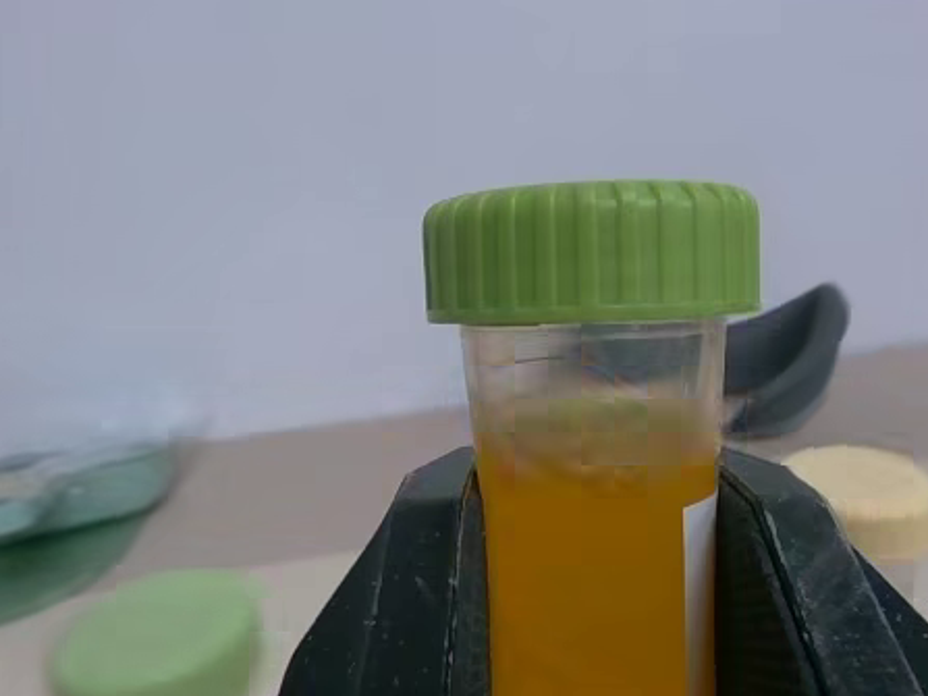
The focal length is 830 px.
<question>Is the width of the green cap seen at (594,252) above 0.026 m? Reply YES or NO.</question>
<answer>NO</answer>
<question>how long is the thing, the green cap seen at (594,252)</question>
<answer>Approximately 0.030 m</answer>
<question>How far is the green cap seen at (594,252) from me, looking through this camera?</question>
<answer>Approximately 0.068 m</answer>
